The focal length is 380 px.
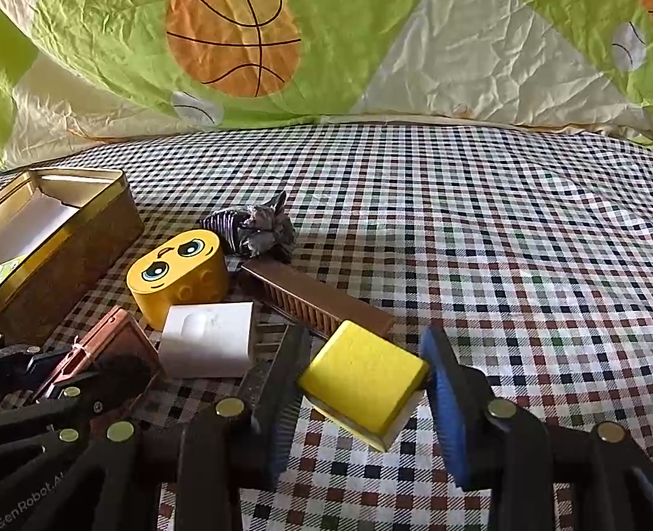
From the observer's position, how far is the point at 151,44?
342mm

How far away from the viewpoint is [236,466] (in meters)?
0.07

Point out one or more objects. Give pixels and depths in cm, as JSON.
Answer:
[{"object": "yellow block", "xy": [365, 384], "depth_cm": 9.5}, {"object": "green basketball quilt", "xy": [298, 3], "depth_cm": 31.6}]

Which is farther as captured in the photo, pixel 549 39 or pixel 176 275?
pixel 549 39

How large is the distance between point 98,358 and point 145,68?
372mm

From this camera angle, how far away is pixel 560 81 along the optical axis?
339mm

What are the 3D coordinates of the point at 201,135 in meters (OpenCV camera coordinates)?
(-0.162, -0.162, 0.440)

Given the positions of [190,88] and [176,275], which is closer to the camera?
[176,275]

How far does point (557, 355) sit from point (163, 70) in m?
0.46

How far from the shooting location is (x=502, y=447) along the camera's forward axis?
66mm

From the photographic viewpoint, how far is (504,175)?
31.3 centimetres

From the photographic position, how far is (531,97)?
14.08 inches

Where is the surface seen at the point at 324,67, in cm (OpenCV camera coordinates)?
(-0.6, -21.1, 36.3)

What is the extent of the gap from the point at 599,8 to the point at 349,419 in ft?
1.60

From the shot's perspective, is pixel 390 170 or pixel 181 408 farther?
pixel 390 170

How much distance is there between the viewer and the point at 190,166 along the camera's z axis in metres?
0.37

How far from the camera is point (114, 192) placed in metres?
0.25

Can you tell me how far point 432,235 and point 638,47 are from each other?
0.40 m
